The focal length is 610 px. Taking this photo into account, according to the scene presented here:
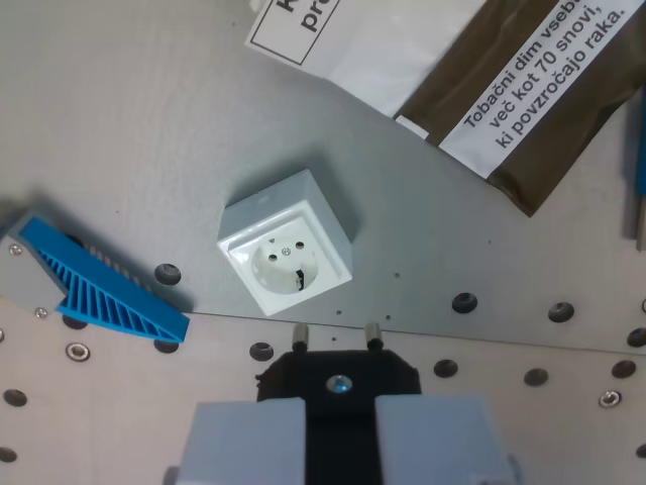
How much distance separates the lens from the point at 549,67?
0.344 m

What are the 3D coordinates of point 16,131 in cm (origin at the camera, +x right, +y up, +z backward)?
(-18.7, 7.2, -37.4)

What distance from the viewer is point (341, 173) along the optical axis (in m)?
0.387

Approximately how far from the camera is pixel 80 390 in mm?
476

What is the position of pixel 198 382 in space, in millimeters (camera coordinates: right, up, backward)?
(-99, -100, -474)

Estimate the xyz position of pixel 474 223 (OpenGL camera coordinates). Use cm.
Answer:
(9.7, 1.8, -40.6)

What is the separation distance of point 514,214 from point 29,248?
11.90 inches

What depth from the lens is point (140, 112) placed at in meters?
0.367

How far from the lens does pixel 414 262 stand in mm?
419

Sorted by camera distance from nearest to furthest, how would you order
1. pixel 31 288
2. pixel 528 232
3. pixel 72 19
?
1. pixel 72 19
2. pixel 31 288
3. pixel 528 232

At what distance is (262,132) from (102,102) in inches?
3.73

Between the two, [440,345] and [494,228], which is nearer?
[494,228]

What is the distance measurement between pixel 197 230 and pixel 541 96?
0.740 ft

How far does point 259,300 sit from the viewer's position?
1.230 feet

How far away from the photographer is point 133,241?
0.411 metres

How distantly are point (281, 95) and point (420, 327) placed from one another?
0.635 ft

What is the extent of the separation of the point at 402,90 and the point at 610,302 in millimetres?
219

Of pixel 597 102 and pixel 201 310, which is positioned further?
pixel 201 310

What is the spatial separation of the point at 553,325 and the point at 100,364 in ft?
1.095

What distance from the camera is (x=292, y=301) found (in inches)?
14.83

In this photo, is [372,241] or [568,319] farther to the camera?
[568,319]

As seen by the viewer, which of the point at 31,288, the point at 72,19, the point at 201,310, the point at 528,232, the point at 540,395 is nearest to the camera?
the point at 72,19

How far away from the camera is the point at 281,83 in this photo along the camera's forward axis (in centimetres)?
35.9
